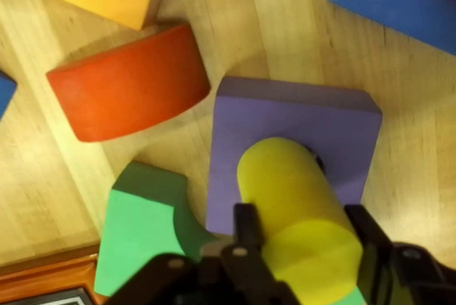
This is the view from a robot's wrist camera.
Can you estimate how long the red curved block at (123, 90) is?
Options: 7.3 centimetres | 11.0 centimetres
7.3 centimetres
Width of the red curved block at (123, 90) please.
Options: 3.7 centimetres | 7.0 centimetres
3.7 centimetres
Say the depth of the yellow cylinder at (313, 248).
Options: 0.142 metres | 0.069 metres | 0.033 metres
0.142 metres
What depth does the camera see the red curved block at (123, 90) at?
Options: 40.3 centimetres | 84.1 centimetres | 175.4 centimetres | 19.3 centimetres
19.3 centimetres
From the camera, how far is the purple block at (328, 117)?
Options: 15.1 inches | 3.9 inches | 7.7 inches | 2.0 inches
7.7 inches
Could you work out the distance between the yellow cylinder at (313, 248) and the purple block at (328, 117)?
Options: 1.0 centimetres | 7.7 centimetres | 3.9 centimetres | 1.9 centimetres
7.7 centimetres
